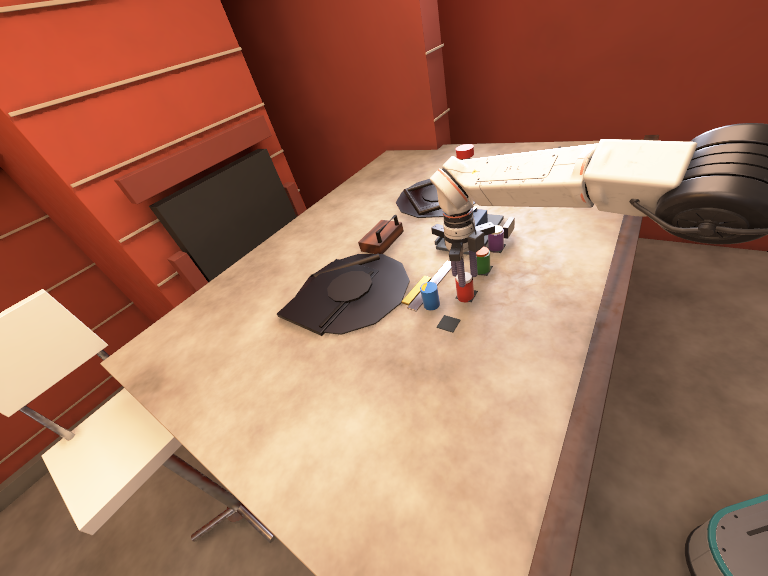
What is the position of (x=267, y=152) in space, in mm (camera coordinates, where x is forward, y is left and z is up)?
(1554, 548, 638)

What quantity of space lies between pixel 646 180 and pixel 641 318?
1792mm

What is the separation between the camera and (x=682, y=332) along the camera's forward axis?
167.6 centimetres

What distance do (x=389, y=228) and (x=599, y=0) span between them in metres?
1.719

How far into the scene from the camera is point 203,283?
4.708 ft

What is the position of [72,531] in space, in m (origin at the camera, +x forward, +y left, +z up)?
(1.613, 1.522, -1.190)

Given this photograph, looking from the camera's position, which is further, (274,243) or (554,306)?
(274,243)

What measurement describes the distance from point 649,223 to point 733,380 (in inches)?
44.29

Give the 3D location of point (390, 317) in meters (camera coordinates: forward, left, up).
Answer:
(0.871, -0.017, -0.078)

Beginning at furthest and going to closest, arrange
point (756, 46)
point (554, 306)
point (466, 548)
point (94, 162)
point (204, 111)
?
point (756, 46), point (204, 111), point (94, 162), point (554, 306), point (466, 548)

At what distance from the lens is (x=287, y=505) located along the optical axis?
1.893ft

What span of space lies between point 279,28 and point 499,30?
127.0cm

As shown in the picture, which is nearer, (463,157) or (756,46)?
(463,157)

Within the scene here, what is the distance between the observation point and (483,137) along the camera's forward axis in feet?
7.906

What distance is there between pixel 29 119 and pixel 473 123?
2.310 m

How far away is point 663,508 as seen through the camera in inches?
46.64

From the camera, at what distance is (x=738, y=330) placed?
1.617 m

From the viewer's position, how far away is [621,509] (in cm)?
120.9

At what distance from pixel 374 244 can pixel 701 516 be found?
1471 millimetres

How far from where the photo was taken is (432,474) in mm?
562

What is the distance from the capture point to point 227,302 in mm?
1099

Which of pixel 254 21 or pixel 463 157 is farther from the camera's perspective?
pixel 254 21

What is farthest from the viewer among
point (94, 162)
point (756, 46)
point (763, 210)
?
point (756, 46)
